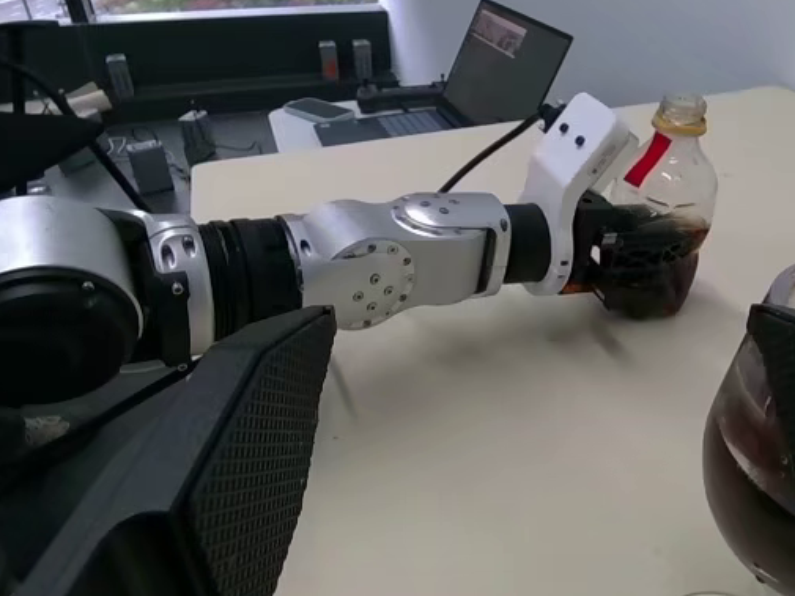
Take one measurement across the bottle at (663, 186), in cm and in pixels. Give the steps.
Real span ~ 14.5 cm
Endpoints: (638, 316), (682, 96)
Span in the image = sqrt((682 - 638)**2 + (316 - 96)**2) = 224 px
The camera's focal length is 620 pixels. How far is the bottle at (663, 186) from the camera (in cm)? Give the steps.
Depth = focal length * real span / span in the image = 620 * 14.5 / 224 = 40.1 cm
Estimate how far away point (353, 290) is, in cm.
30.9
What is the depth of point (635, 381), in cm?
38.2
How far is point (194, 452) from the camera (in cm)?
6.1
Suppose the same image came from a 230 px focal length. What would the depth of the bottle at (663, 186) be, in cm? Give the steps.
Depth = focal length * real span / span in the image = 230 * 14.5 / 224 = 14.9 cm
